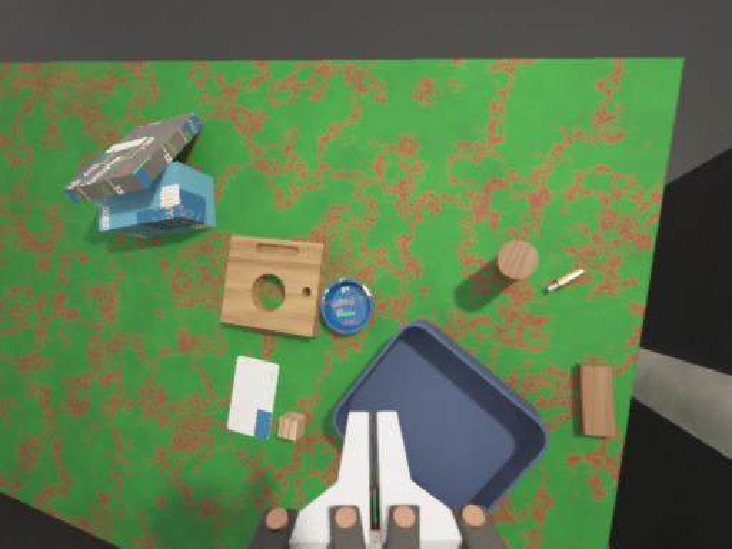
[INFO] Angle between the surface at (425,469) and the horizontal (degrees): 0 deg
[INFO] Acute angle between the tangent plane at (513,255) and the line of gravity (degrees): 90 deg
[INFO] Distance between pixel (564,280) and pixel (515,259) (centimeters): 8 cm
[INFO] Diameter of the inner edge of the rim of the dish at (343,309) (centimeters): 5 cm
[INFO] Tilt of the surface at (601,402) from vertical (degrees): 90 deg
